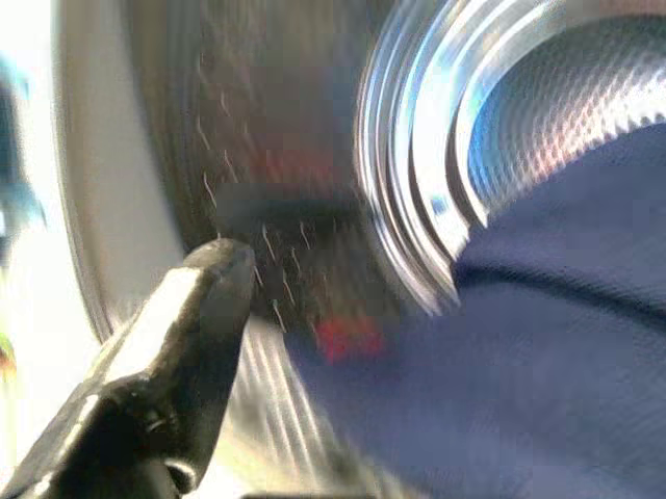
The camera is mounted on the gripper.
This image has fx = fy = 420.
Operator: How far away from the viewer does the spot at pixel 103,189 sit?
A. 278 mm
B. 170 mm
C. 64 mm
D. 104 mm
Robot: A.
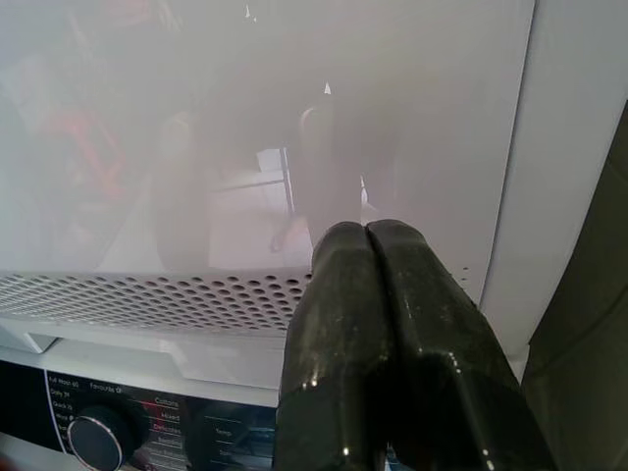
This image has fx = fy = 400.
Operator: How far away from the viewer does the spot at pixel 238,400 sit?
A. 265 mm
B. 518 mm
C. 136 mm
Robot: A.
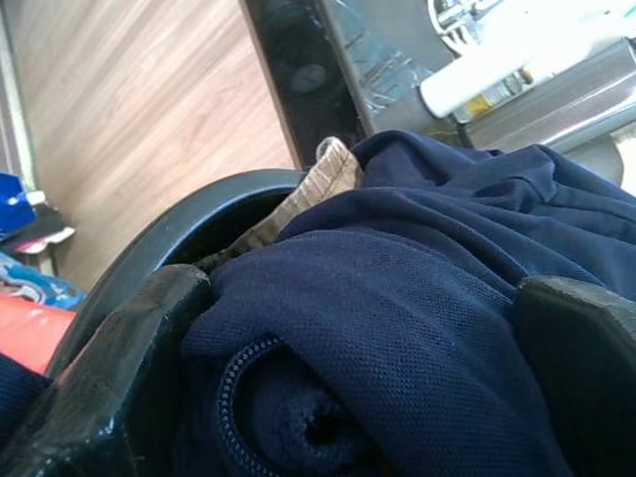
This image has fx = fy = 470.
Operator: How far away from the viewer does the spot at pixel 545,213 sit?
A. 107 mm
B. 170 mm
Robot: B.
